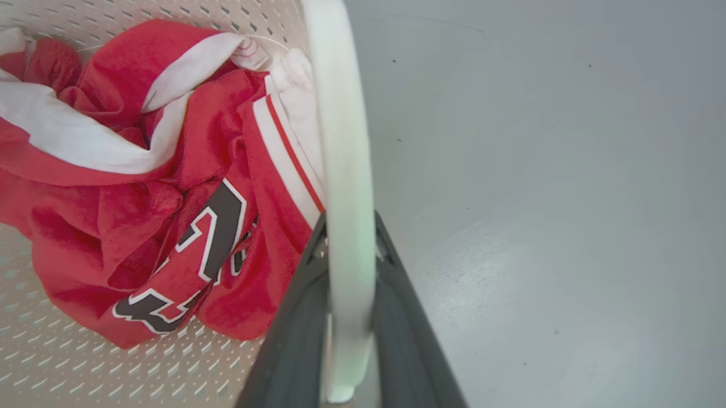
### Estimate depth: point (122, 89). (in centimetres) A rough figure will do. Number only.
19

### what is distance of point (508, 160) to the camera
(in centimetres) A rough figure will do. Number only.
27

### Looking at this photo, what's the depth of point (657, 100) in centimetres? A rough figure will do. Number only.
28

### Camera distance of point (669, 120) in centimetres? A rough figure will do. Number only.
28

